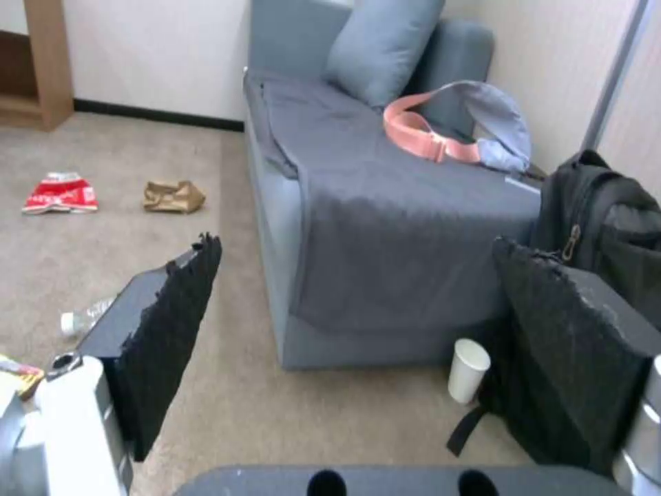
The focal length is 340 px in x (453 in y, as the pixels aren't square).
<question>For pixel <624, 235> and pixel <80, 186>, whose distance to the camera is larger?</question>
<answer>Pixel <80, 186> sits farther back.</answer>
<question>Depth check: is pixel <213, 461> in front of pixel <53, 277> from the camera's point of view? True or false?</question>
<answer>true</answer>
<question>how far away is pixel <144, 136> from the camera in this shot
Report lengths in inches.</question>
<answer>That's 62.4 in.</answer>
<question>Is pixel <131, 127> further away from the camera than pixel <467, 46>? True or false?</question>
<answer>true</answer>
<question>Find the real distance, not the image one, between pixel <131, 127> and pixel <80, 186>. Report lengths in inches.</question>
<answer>About 28.5 in, straight-line.</answer>
